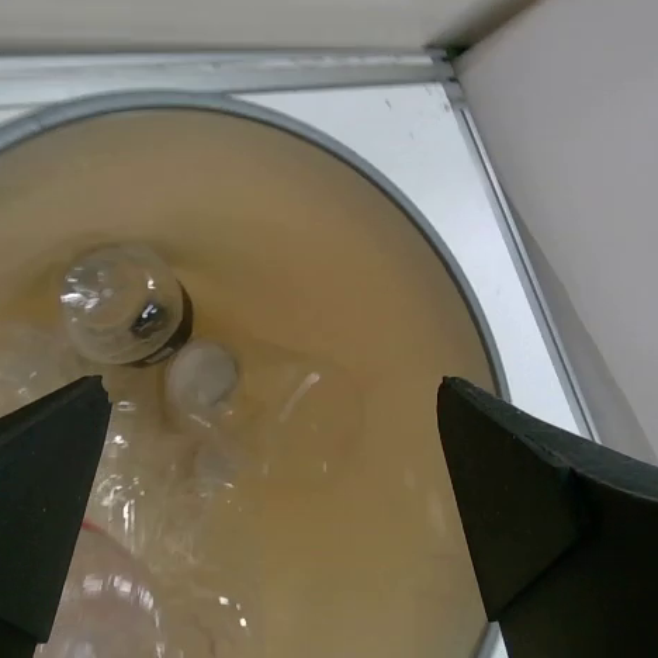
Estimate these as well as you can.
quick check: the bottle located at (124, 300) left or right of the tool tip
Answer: I'm going with left.
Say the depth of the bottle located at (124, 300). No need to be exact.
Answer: Looks like 10 inches.
